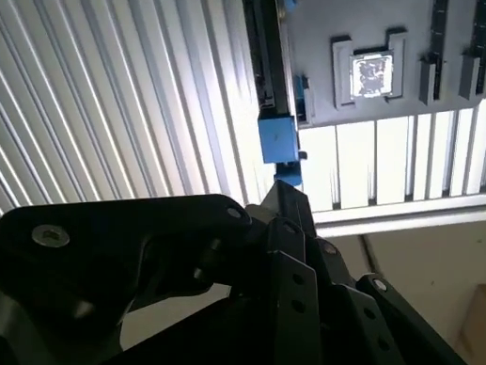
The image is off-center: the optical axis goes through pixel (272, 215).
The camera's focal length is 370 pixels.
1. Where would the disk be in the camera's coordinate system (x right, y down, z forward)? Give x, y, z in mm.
(4, -43, 207)
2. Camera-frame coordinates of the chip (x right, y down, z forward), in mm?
(85, -122, 318)
